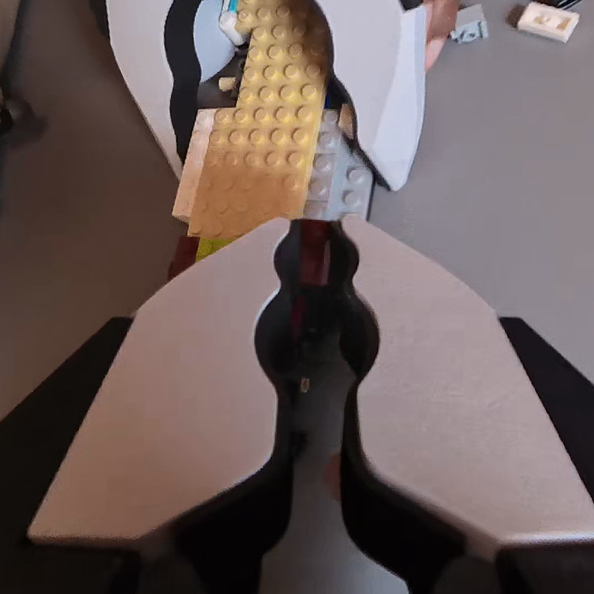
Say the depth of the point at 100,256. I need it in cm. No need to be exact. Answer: 23 cm
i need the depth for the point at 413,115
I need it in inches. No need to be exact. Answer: 6 in
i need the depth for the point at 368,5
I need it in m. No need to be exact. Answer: 0.15 m
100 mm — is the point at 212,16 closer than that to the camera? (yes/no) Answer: no
